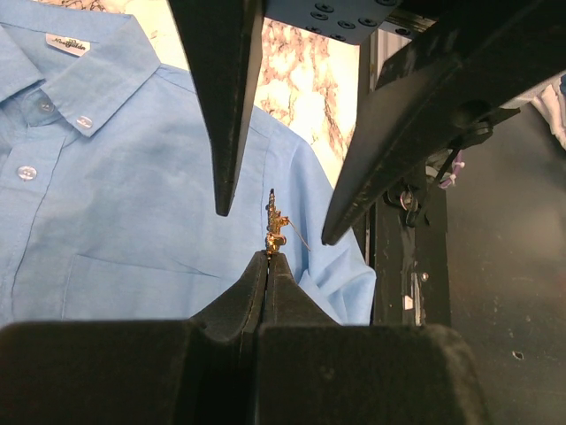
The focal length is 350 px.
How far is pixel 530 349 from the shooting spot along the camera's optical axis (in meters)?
0.492

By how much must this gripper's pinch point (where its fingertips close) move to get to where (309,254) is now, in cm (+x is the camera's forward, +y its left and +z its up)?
(19.0, -3.0, -1.8)

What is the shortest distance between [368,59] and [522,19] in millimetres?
493

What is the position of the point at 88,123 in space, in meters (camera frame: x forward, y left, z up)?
(0.282, 0.161, 0.076)

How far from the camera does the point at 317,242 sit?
33.9 cm

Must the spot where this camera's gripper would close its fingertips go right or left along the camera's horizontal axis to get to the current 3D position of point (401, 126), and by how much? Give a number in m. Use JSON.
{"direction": "right", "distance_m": 0.038}

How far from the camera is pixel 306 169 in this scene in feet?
1.195

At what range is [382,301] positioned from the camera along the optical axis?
0.394 m

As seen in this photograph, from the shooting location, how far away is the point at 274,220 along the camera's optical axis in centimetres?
15.3

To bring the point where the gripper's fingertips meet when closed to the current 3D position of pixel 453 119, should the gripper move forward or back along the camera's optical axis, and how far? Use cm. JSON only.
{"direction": "back", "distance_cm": 6.2}

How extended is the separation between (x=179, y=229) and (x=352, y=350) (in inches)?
11.05

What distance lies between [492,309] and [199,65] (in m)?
0.525

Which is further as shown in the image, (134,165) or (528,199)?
(528,199)

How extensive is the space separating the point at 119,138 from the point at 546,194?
2.350 ft

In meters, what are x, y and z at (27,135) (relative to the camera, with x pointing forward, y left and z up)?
(0.263, 0.198, 0.063)

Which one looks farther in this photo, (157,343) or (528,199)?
(528,199)

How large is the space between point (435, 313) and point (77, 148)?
419mm

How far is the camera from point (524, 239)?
565 millimetres

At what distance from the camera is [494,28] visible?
0.211 ft

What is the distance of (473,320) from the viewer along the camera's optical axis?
45.3 centimetres

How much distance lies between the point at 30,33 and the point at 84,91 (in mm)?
71

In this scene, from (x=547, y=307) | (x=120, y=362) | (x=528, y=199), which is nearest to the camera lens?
(x=120, y=362)

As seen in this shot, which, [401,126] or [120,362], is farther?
[401,126]

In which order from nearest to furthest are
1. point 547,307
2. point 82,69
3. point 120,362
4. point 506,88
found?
1. point 120,362
2. point 506,88
3. point 82,69
4. point 547,307

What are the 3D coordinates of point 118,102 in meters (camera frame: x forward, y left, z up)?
(0.301, 0.146, 0.100)

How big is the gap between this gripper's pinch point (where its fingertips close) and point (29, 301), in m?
0.174

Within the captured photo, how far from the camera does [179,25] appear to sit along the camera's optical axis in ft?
0.260
